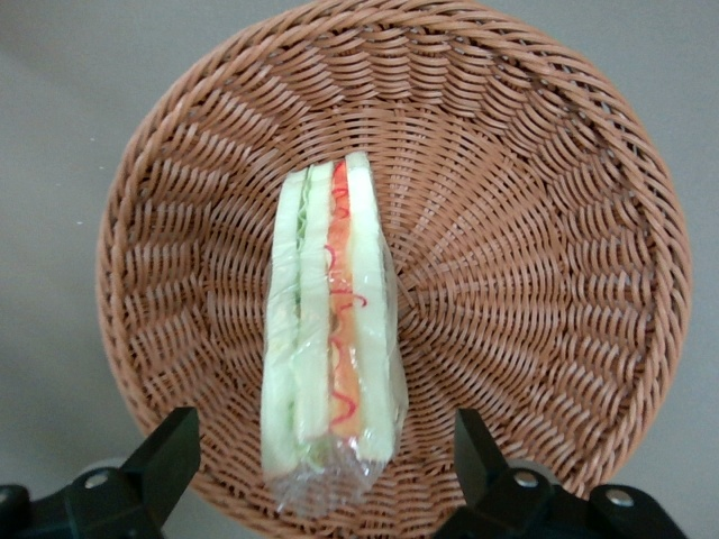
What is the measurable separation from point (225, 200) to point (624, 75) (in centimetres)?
23.5

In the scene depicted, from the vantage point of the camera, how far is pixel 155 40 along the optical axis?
0.253m

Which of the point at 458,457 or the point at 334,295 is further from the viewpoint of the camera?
the point at 334,295

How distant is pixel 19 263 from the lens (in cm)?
28.5

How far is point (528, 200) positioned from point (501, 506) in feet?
0.600

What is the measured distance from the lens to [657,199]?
7.62 inches

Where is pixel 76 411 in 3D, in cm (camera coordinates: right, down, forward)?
(-20.0, 9.5, 30.3)

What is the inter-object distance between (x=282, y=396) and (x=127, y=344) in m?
0.121

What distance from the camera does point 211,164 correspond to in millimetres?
236

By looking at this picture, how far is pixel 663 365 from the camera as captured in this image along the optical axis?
0.206 metres

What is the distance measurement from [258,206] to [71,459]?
0.769 feet

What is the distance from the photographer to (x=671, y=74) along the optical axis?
238 millimetres

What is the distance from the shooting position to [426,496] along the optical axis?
25.7cm

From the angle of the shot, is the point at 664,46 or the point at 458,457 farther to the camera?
the point at 664,46

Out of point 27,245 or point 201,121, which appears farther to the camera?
point 27,245

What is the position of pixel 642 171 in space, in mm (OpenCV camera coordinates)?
(126, -47, 195)

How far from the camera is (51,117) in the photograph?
0.870ft
